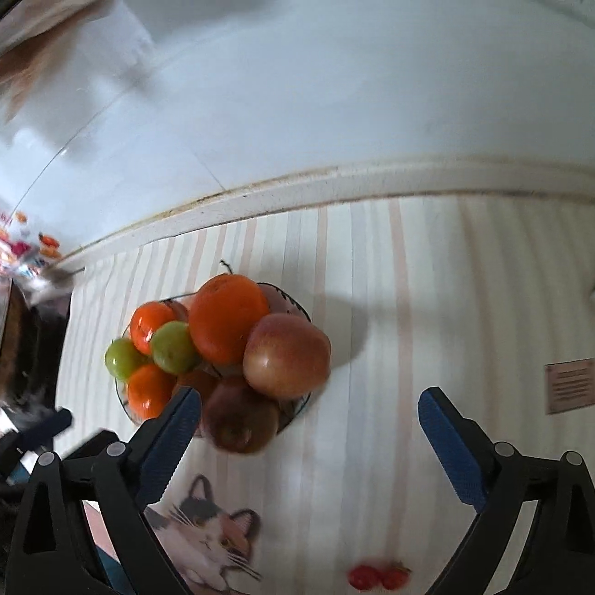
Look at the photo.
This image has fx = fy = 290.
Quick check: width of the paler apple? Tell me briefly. Close to 0.062 m.
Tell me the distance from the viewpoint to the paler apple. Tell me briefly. 0.189 m or so.
